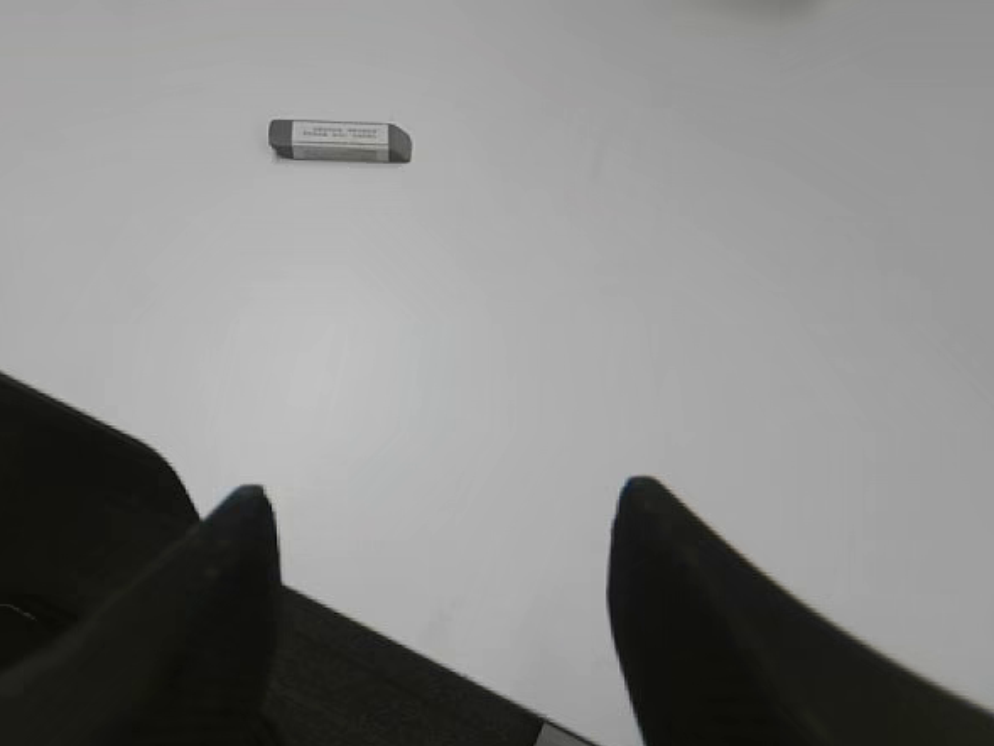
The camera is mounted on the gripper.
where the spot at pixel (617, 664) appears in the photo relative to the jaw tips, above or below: below
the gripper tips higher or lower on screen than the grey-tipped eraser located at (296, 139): lower
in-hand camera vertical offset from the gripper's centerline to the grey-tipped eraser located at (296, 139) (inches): up by 0.6
